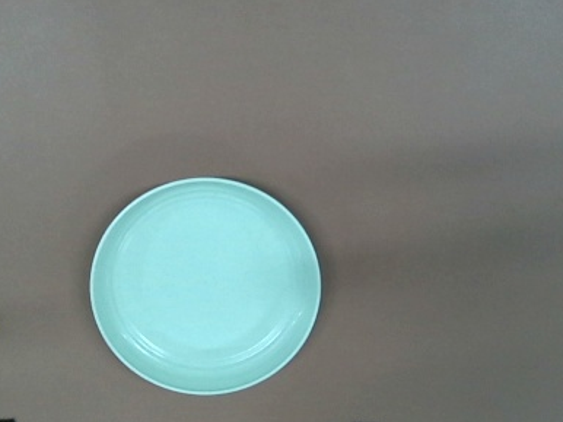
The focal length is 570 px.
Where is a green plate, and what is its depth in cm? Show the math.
Pixel: (204, 284)
Edges: (89, 286), (321, 286)
Size in the image = 321 - 89 = 232 px
True size ≈ 19.9 cm
Distance from the camera = focal length * true size / size in the image = 570 * 19.9 / 232 = 48.9 cm
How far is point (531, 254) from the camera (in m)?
0.507
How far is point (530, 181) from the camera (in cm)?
49.0
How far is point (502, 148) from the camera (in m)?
0.482
